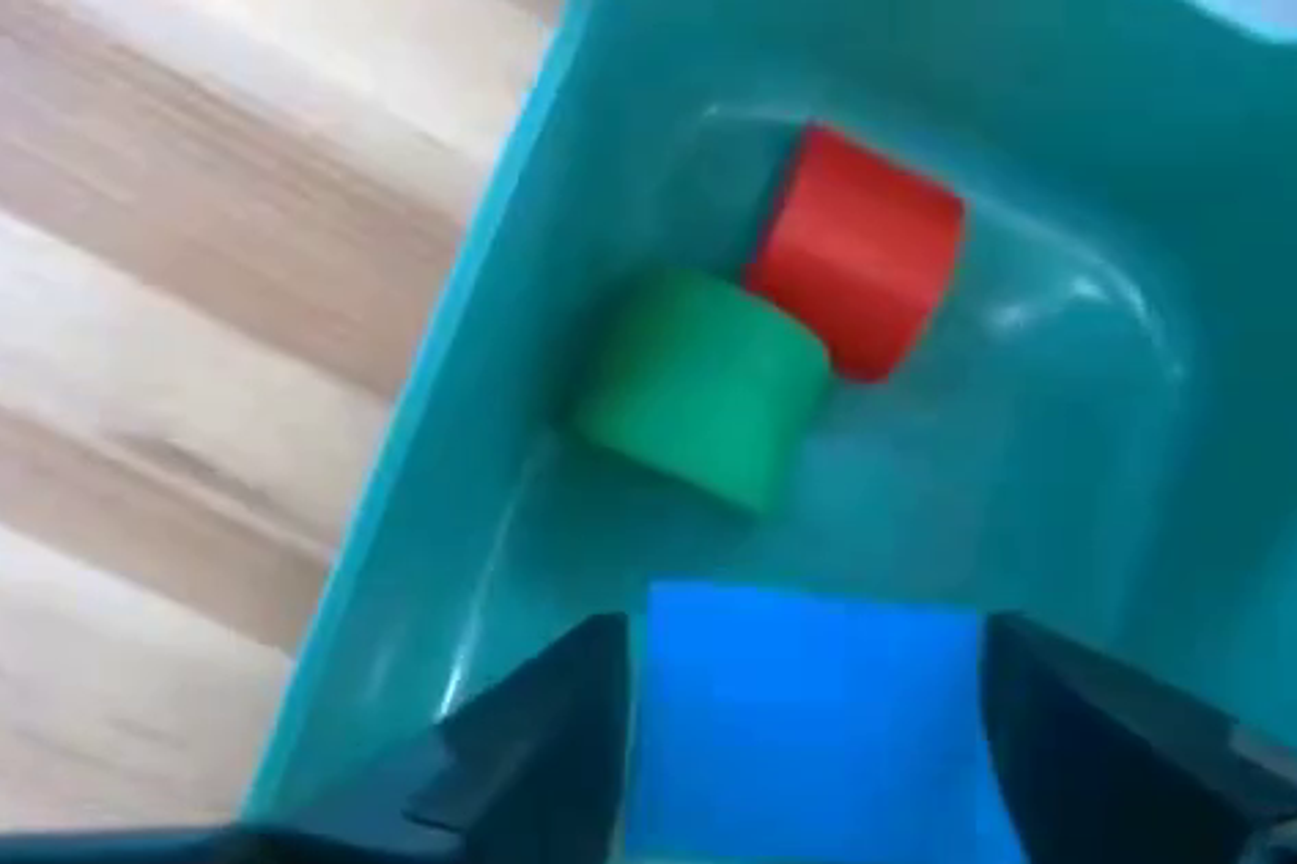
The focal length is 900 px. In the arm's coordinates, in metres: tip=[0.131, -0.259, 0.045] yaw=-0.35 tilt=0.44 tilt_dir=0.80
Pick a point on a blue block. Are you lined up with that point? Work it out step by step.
Blue block: at (813, 722)
Going straight down, the gripper lands at: (816, 647)
Offset right in the picture ~ -0.001 m
Offset up in the picture ~ -0.008 m
Picture right, in the arm's axes = (cos(yaw), sin(yaw)) = (cos(-0.35), sin(-0.35)) = (0.939, -0.343)
Picture up, in the arm's axes = (-sin(yaw), cos(yaw)) = (0.343, 0.939)
Move = offset right * picture right + offset up * picture up = -0.001 * (0.939, -0.343) + (-0.008) * (0.343, 0.939) = (-0.004, -0.007) m
Target = tip + move = (0.131, -0.259) + (-0.004, -0.007) = (0.127, -0.266) m
Distance to move = sqrt((-0.004)**2 + (-0.007)**2) = 0.008 m
Lined up (within 0.02 m)? 0.008 < 0.02, so yes
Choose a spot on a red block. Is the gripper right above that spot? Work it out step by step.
Red block: at (859, 237)
Going straight down, the gripper lands at: (816, 647)
Offset right in the picture ~ 0.018 m
Offset up in the picture ~ 0.063 m
Picture right, in the arm's axes = (cos(yaw), sin(yaw)) = (cos(-0.35), sin(-0.35)) = (0.939, -0.343)
Picture up, in the arm's axes = (-sin(yaw), cos(yaw)) = (0.343, 0.939)
Move = offset right * picture right + offset up * picture up = 0.018 * (0.939, -0.343) + 0.063 * (0.343, 0.939) = (0.039, 0.053) m
Target = tip + move = (0.131, -0.259) + (0.039, 0.053) = (0.170, -0.206) m
Distance to move = sqrt(0.039**2 + 0.053**2) = 0.066 m
Lined up (within 0.02 m)? 0.066 >= 0.02, so no
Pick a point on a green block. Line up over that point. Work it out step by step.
Green block: at (706, 382)
Going straight down, the gripper lands at: (816, 647)
Offset right in the picture ~ -0.008 m
Offset up in the picture ~ 0.037 m
Picture right, in the arm's axes = (cos(yaw), sin(yaw)) = (cos(-0.35), sin(-0.35)) = (0.939, -0.343)
Picture up, in the arm's axes = (-sin(yaw), cos(yaw)) = (0.343, 0.939)
Move = offset right * picture right + offset up * picture up = -0.008 * (0.939, -0.343) + 0.037 * (0.343, 0.939) = (0.005, 0.037) m
Target = tip + move = (0.131, -0.259) + (0.005, 0.037) = (0.136, -0.222) m
Distance to move = sqrt(0.005**2 + 0.037**2) = 0.037 m
Lined up before the move (within 0.02 m)? 0.037 >= 0.02, so no
